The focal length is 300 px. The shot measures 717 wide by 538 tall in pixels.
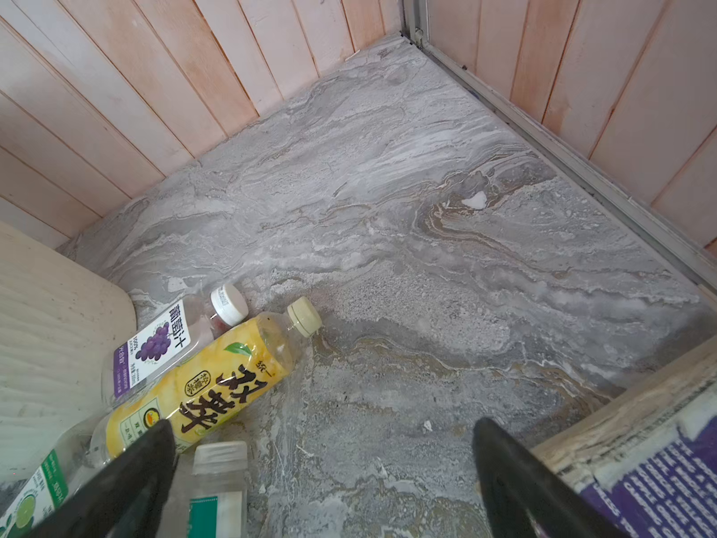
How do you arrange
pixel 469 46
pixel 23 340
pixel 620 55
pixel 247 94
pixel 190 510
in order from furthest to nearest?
pixel 247 94
pixel 469 46
pixel 620 55
pixel 23 340
pixel 190 510

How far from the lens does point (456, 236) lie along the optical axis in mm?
292

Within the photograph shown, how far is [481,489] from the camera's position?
0.098m

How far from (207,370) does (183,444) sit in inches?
2.57

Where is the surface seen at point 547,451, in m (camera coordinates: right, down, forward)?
(0.110, 0.101, 0.196)

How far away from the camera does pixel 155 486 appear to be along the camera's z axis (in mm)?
74

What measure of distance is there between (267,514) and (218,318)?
158mm

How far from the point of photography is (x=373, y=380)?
0.256 metres

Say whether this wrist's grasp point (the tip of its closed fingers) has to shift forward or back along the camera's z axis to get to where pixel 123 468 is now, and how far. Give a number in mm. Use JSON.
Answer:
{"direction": "back", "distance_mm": 30}

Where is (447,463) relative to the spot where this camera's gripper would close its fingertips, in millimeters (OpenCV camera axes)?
(73, 78, 127)

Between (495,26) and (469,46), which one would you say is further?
(469,46)

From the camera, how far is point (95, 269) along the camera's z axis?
0.420 m

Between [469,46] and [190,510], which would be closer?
[190,510]

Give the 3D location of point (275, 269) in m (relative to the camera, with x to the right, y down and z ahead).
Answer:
(-0.095, 0.000, 0.330)

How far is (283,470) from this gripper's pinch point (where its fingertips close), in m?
0.189

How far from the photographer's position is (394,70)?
0.421m

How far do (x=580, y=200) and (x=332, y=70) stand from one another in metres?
0.387

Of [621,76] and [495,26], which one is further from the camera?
[495,26]

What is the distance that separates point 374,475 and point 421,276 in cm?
15.4

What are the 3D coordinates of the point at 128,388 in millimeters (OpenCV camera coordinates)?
(-220, 107, 263)

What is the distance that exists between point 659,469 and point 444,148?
0.918 ft

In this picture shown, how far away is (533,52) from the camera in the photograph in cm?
34.4

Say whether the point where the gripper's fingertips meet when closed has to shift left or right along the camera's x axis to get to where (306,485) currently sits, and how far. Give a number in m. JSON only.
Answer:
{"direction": "left", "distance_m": 0.029}

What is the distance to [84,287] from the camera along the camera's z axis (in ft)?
0.980

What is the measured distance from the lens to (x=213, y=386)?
22.6 centimetres

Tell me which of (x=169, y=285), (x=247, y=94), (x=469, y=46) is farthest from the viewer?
(x=247, y=94)

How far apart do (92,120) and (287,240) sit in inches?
14.63
